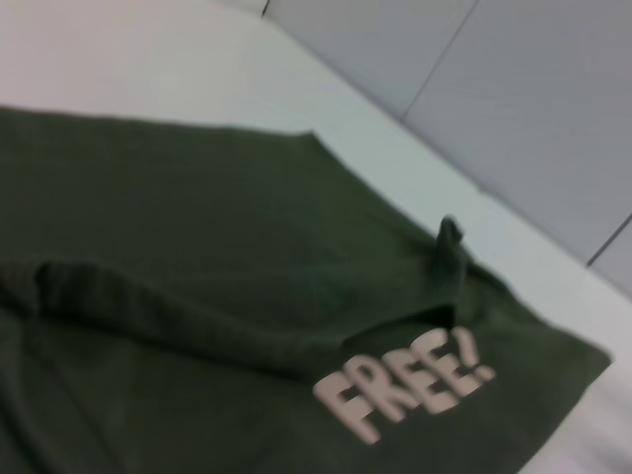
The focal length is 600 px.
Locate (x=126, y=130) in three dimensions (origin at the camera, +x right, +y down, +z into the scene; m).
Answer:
(-0.152, -0.092, 0.506)

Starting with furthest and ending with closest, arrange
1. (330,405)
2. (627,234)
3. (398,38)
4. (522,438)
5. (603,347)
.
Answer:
(398,38)
(627,234)
(603,347)
(522,438)
(330,405)

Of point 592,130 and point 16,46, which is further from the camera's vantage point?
point 592,130

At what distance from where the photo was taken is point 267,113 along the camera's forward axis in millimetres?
733

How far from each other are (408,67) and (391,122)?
0.322ft

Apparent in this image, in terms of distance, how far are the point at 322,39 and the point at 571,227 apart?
558 millimetres

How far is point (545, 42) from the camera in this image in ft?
2.887

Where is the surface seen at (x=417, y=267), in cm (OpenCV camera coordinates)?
(10.3, 2.5, 57.2)

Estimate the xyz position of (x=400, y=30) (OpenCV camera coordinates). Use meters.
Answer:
(0.154, -0.357, 1.023)

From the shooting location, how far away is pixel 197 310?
35.5cm

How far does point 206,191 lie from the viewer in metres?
0.492

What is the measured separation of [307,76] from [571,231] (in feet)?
1.546

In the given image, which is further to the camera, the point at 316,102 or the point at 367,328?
the point at 316,102

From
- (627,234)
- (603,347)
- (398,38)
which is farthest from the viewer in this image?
(398,38)

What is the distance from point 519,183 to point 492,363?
50.3 cm

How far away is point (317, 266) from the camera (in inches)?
18.82

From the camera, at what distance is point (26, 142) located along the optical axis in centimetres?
41.6

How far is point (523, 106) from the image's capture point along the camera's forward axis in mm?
906

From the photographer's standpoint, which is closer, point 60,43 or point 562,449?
point 562,449

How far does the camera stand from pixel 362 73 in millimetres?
1076

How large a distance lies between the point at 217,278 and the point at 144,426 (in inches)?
5.47

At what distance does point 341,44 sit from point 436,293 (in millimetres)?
692

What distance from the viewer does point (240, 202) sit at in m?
0.503
